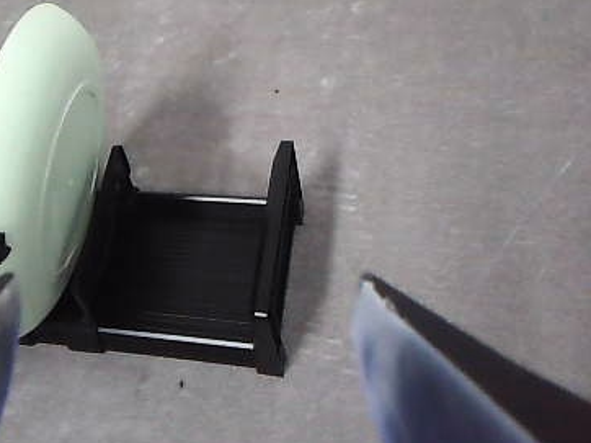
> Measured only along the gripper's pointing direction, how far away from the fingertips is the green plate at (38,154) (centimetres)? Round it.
22
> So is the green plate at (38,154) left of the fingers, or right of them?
left
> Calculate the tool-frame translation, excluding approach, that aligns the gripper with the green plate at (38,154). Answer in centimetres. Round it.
7 left; 6 down
